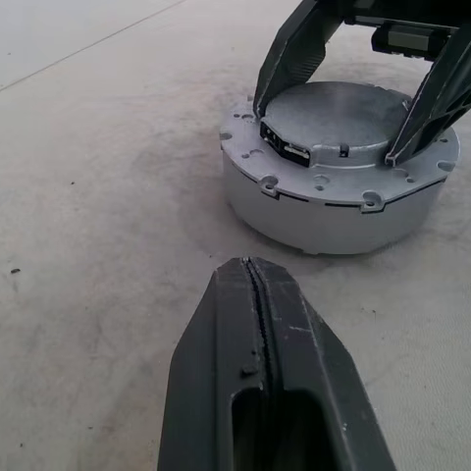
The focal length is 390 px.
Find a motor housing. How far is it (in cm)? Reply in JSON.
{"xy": [334, 201], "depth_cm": 12.3}
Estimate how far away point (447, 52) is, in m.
0.126
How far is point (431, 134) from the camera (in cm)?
13.2
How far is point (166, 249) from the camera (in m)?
0.149
